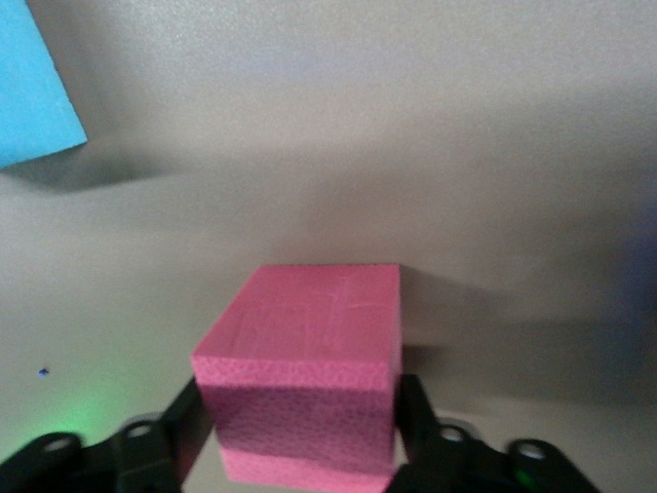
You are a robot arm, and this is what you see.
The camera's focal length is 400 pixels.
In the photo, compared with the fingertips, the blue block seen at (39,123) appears higher.
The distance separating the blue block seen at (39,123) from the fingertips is 14.3 cm.
